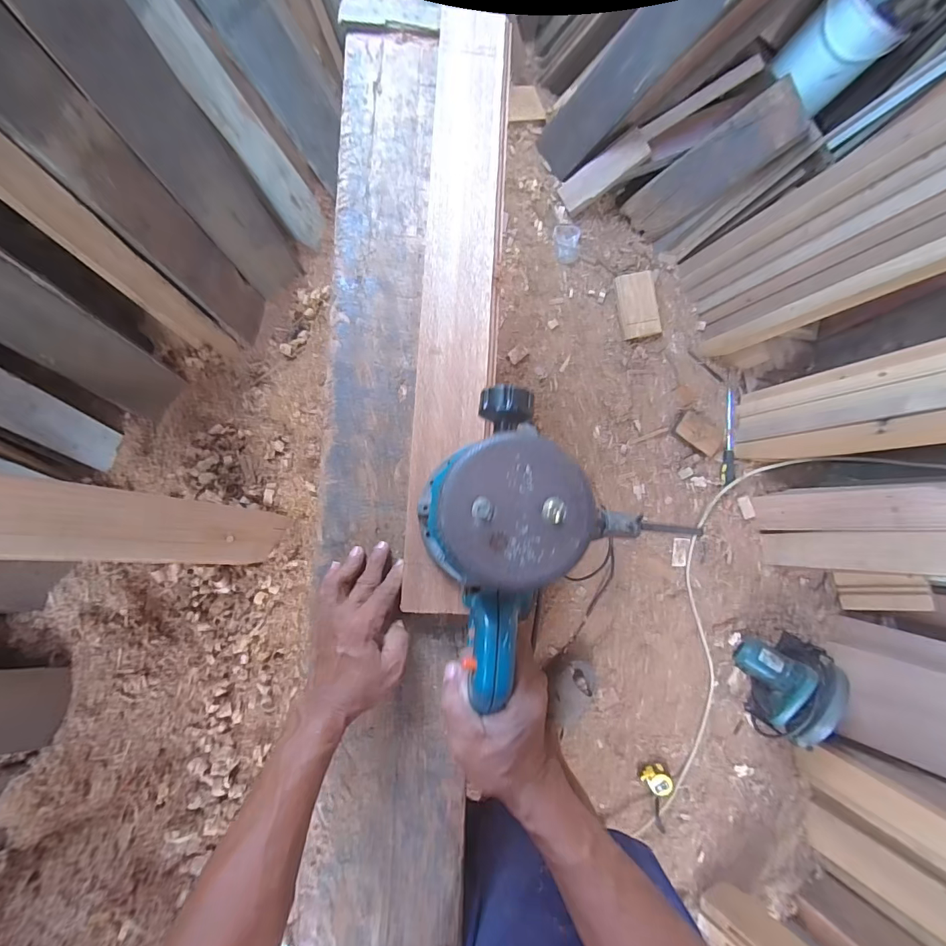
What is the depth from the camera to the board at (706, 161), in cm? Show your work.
Opposite edges: (634, 229), (800, 101)
Real size parallel to the image plane ~ 51.4 cm
Apparent size = sqrt((800 - 634)**2 + (229 - 101)**2) = 210 px
Focal length ~ 430 px
Distance = focal length * real size / apparent size = 430 * 51.4 / 210 = 105.2 cm
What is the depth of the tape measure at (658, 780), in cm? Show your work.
Opposite edges: (644, 765), (670, 795)
Real size parallel to the image plane ~ 10.3 cm
Apparent size = sqrt((670 - 644)**2 + (795 - 765)**2) = 40 px
Distance = focal length * real size / apparent size = 430 * 10.3 / 40 = 110.7 cm
